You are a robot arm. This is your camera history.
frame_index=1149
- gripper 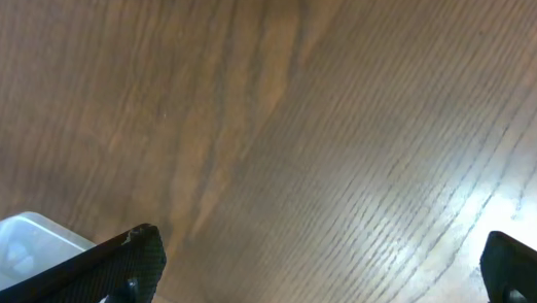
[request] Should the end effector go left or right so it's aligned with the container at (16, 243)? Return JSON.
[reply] {"answer": "left"}
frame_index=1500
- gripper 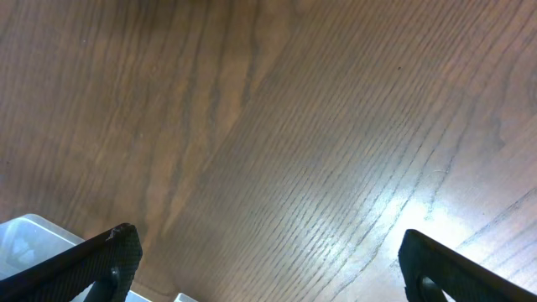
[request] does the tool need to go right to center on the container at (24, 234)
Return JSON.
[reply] {"answer": false}
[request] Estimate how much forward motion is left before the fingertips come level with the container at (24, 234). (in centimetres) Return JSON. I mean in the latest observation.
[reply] {"answer_cm": 13.0}
